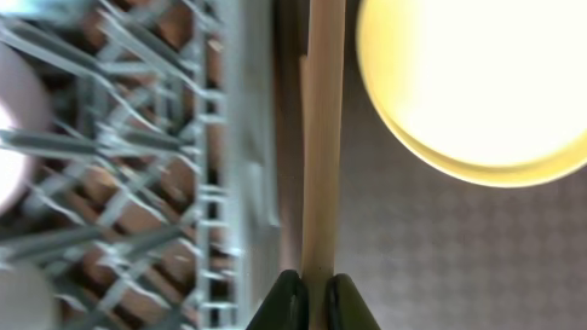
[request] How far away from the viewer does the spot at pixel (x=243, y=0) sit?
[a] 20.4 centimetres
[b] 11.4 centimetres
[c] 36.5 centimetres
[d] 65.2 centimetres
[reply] a
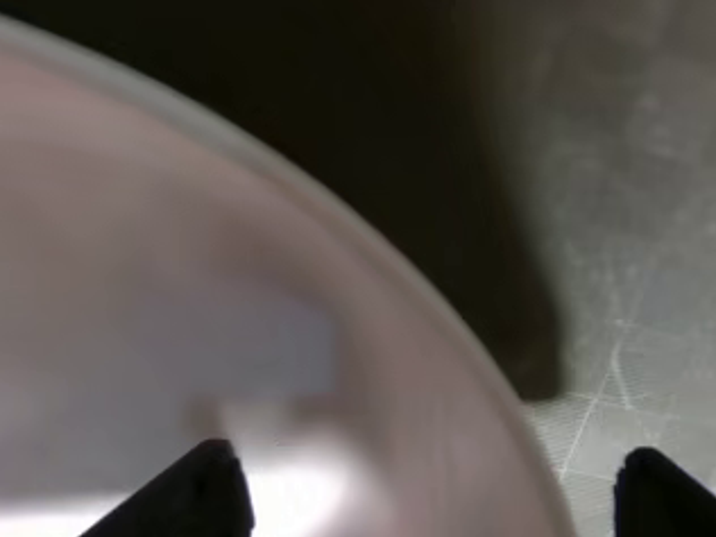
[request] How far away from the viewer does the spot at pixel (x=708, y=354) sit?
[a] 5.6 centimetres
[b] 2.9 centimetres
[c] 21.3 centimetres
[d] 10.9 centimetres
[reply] d
